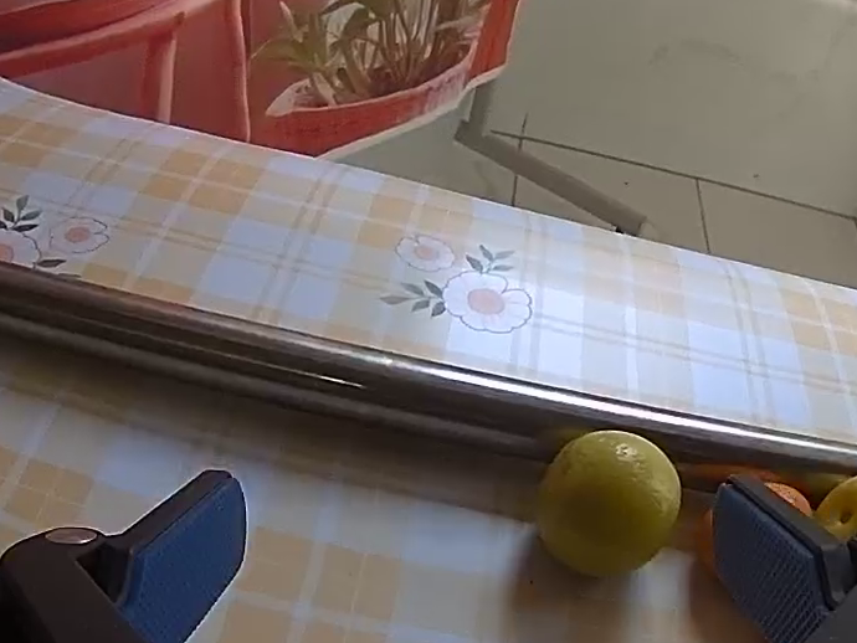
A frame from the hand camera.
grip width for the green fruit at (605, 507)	0.045 metres
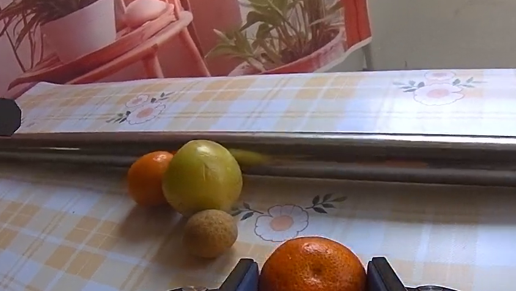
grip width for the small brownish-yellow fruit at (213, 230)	0.029 metres
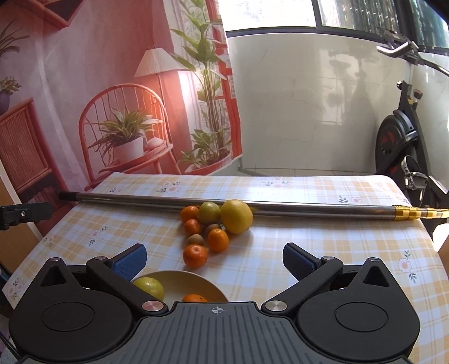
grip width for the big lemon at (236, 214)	0.054 metres
